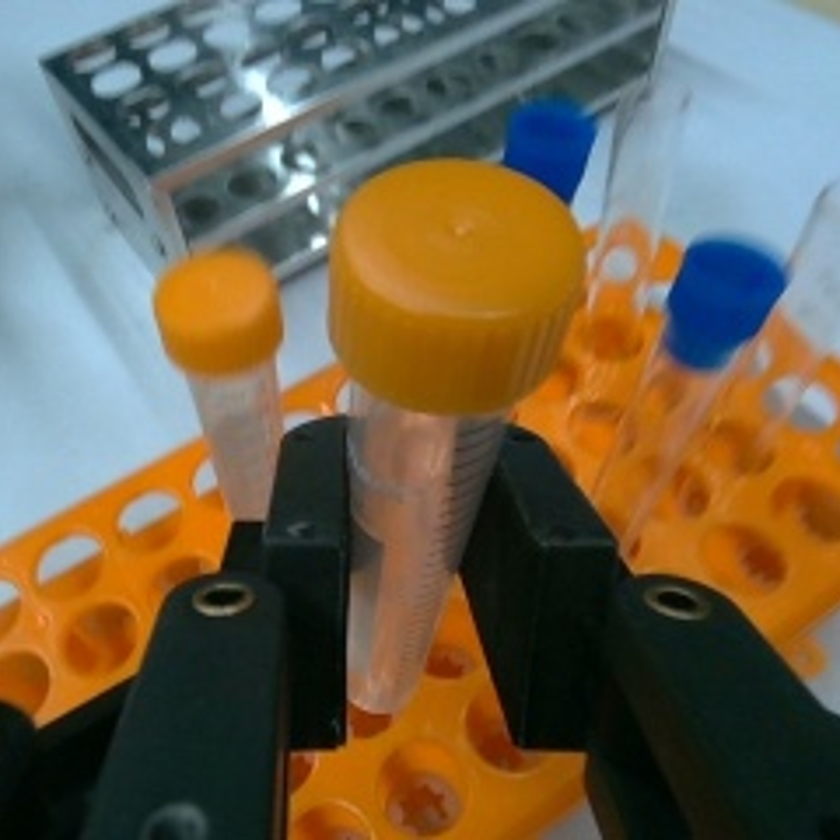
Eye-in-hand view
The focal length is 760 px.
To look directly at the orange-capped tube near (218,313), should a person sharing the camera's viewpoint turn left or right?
Left.
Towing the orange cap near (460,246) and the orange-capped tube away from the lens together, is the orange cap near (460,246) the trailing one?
Yes.
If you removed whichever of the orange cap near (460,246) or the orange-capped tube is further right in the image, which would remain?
The orange-capped tube.
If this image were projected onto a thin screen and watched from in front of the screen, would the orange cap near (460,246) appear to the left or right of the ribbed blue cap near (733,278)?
Left.
